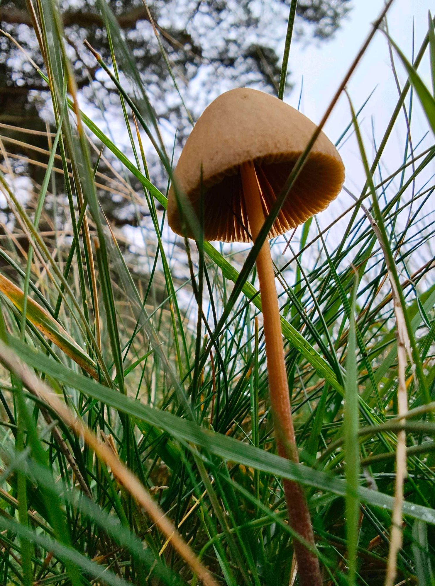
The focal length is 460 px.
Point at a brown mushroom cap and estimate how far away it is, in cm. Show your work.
Pixel: (270, 155)
Edges: (171, 185), (335, 150)
Apparent size = √((335 − 171)² + (185 − 150)²) = 168 px
Real size ≈ 2.3 cm
Distance = focal length × real size ÷ apparent size = 460 × 2.3 ÷ 168 = 6.3 cm
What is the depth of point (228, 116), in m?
0.06
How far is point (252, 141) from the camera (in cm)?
5.7
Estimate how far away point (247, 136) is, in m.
0.06
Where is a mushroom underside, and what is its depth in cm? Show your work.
Pixel: (271, 185)
Edges: (203, 217), (342, 175)
Apparent size = √((342 − 203)² + (217 − 175)²) = 145 px
Real size ≈ 2.8 cm
Distance = focal length × real size ÷ apparent size = 460 × 2.8 ÷ 145 = 8.9 cm
